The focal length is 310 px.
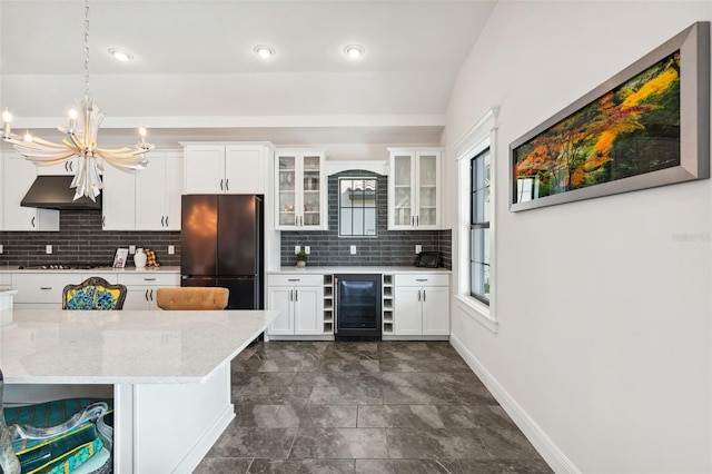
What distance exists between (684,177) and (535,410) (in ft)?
5.13

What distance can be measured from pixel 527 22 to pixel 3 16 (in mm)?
4165

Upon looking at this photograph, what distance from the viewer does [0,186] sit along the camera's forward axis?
407cm

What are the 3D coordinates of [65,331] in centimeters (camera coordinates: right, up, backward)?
(-157, -51, -169)

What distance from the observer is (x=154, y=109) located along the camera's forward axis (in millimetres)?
3912

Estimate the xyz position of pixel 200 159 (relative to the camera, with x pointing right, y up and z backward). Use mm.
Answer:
(-1927, 960, -3887)

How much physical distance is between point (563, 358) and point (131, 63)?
4635 mm

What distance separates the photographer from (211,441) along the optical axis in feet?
6.46

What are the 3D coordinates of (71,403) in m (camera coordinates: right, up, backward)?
(-1.31, -0.77, -1.45)

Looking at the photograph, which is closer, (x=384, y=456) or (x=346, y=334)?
(x=384, y=456)

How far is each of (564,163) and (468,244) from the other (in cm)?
192

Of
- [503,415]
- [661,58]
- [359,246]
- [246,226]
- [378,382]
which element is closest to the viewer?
[661,58]

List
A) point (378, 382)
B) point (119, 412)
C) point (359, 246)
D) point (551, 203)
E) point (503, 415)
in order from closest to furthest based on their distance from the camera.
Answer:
point (119, 412) < point (551, 203) < point (503, 415) < point (378, 382) < point (359, 246)

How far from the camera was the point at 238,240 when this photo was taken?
12.2ft

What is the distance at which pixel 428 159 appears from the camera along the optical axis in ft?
13.8

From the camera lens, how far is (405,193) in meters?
4.26

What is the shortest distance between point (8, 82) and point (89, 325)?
3777 millimetres

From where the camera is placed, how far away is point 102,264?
4.41 metres

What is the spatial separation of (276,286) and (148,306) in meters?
1.55

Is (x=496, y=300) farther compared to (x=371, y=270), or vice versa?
(x=371, y=270)

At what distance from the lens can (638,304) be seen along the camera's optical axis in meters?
1.19

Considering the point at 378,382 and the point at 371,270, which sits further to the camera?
the point at 371,270

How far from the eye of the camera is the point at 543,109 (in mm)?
1834
